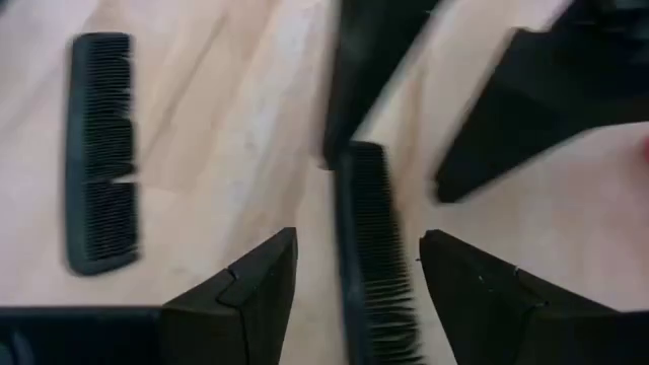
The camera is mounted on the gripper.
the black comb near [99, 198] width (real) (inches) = 1.2
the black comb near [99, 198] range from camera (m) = 0.141
